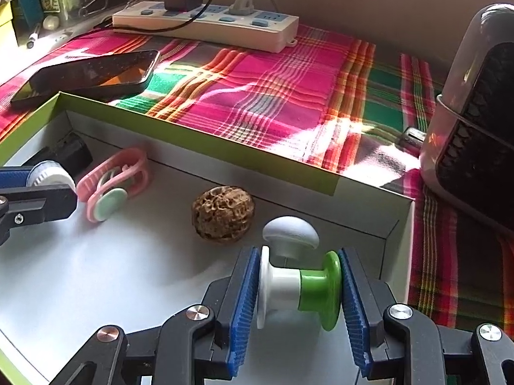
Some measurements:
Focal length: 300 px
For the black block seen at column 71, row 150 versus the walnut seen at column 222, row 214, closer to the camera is the walnut.
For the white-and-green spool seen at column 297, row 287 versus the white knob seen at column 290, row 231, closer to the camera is the white-and-green spool.
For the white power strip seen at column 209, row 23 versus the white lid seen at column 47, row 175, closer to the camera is the white lid.
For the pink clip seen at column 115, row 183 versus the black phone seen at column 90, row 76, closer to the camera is the pink clip.
